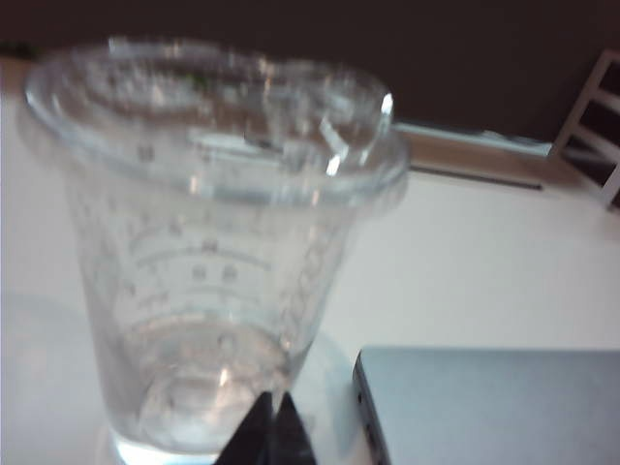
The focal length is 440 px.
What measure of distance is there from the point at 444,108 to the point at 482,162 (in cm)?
9.5

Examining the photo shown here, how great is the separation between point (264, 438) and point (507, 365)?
0.21 m

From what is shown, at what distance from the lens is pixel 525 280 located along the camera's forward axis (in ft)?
1.23

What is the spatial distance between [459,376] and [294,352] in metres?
0.09

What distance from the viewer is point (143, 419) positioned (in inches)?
7.57

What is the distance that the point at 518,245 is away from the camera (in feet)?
1.41

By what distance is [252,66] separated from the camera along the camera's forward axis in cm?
54.5

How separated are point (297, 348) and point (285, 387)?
0.03m

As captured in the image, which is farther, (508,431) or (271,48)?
(271,48)

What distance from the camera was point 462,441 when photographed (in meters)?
0.20

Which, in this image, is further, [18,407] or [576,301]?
[576,301]

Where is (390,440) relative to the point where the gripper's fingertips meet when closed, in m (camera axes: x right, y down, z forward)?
(0.041, 0.052, 0.098)

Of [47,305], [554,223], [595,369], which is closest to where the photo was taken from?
[47,305]

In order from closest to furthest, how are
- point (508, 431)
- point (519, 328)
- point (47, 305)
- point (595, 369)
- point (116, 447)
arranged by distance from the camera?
point (116, 447) → point (508, 431) → point (47, 305) → point (595, 369) → point (519, 328)

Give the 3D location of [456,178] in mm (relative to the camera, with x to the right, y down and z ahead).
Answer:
(171, -68, 543)

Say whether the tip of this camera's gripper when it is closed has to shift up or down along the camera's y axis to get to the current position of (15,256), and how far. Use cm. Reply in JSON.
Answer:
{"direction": "up", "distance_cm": 2.5}

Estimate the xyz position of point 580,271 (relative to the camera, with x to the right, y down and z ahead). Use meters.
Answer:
(0.245, 0.035, 0.412)

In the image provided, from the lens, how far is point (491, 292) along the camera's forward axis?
1.141 ft

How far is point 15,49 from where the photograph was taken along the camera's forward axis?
1.707ft

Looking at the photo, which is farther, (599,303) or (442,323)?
(599,303)

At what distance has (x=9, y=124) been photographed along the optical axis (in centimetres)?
39.2

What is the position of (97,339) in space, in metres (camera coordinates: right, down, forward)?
(-0.113, 0.054, 0.226)

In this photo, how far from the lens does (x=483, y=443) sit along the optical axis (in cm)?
20.3

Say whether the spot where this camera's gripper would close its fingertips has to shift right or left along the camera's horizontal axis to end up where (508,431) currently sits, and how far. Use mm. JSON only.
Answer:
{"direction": "right", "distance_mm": 100}

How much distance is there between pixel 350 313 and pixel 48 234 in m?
0.20

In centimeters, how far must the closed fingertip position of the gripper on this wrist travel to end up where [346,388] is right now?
14.8

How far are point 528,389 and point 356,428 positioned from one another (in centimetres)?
9.8
